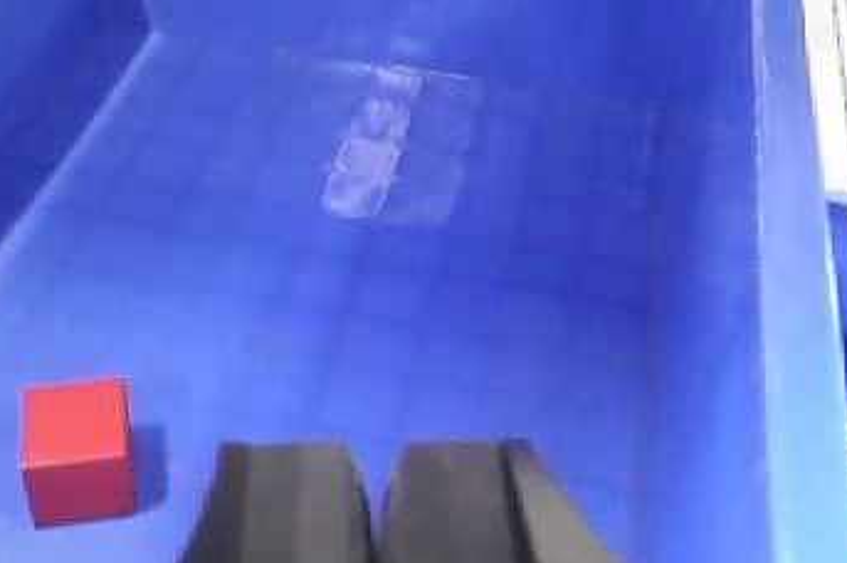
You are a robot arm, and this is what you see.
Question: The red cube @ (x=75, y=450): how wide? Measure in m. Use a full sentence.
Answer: To fit around the red cube @ (x=75, y=450), the fingers should spread 0.036 metres.

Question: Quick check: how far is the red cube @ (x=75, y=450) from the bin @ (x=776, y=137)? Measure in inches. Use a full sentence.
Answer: The vector from the red cube @ (x=75, y=450) to the bin @ (x=776, y=137) has a length of 9.7 inches.

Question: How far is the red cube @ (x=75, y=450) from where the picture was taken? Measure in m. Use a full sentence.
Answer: Relative to the camera, the red cube @ (x=75, y=450) sits at a depth of 0.409 metres.

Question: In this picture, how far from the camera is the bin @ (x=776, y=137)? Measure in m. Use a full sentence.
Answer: In this image, the depth of the bin @ (x=776, y=137) is roughly 0.340 metres.

